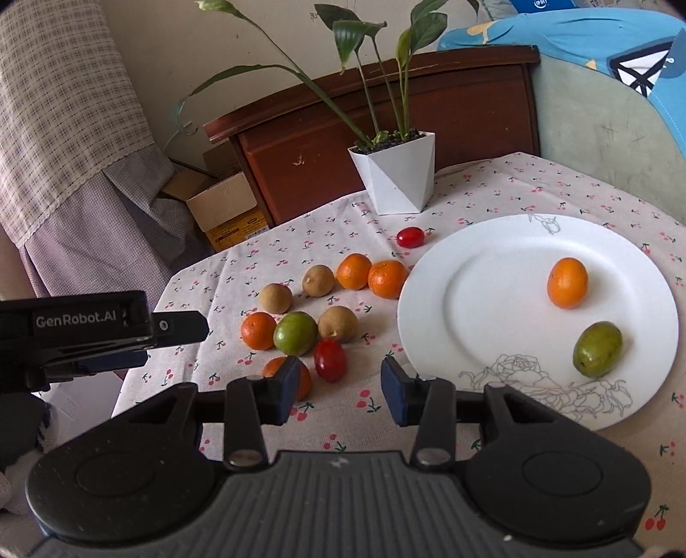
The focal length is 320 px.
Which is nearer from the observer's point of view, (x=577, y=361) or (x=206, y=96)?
(x=577, y=361)

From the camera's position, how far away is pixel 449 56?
316 millimetres

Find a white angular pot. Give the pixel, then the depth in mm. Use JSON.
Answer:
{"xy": [396, 180], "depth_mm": 331}

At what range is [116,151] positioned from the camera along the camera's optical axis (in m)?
0.420

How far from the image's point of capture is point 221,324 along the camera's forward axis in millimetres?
292

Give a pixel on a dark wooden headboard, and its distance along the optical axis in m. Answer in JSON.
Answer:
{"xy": [344, 141], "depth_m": 0.388}

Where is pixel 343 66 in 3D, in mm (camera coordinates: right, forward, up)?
(3, 179, 150)

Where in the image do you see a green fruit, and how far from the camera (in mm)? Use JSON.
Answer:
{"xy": [597, 350], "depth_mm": 120}

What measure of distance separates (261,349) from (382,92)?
0.336 metres

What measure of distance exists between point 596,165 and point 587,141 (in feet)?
0.115

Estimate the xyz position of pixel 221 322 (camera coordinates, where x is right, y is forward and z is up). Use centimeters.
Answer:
(-11.2, 29.4, -3.3)

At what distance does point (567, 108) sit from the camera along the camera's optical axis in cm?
31.7

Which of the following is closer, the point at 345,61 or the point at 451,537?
the point at 451,537

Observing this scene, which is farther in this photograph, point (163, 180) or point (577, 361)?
point (163, 180)

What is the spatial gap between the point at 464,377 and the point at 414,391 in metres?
0.080

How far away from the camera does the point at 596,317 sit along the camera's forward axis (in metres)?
0.157

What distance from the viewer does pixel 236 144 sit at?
14.84 inches

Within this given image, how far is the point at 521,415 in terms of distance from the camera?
7.1 cm

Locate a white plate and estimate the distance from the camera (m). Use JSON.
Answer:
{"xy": [483, 301], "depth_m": 0.207}

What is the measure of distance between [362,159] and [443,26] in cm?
22.0

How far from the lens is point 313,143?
0.384m
